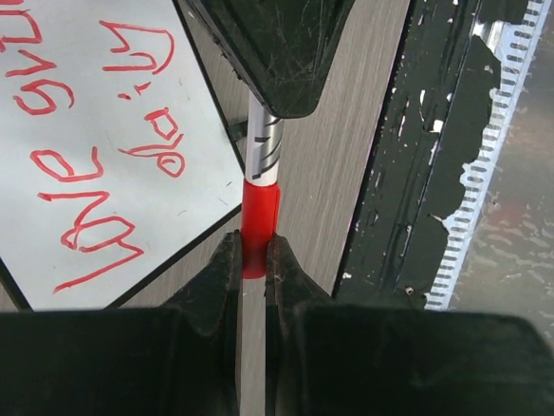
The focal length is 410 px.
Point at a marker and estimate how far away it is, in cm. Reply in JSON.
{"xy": [263, 142], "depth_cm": 11.5}
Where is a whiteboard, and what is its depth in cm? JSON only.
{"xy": [33, 52], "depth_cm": 24.6}
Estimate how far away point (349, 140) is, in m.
0.40
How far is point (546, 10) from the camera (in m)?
0.39
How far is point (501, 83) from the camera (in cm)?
39.9
